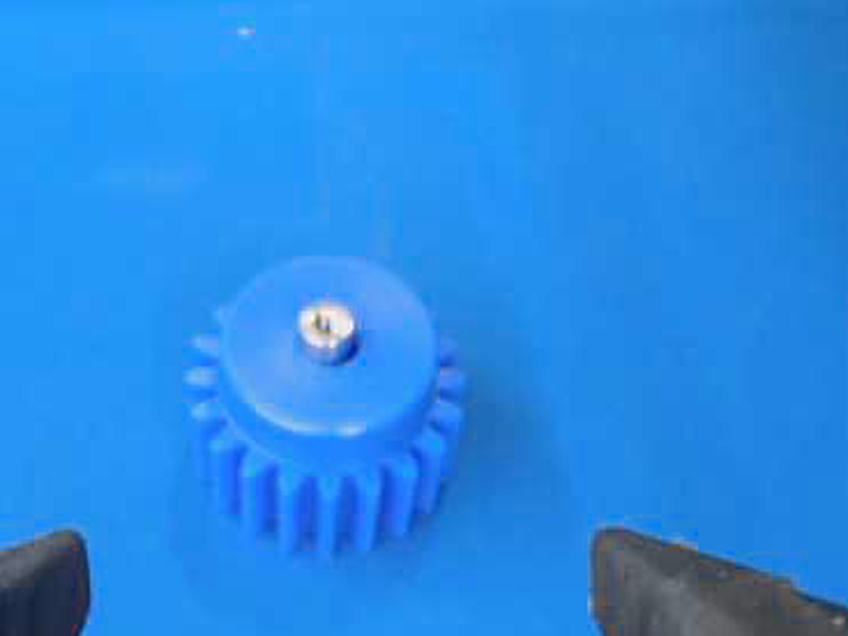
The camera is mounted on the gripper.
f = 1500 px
[INFO] width (the small gear at 328,383) (centimetres): 6.3
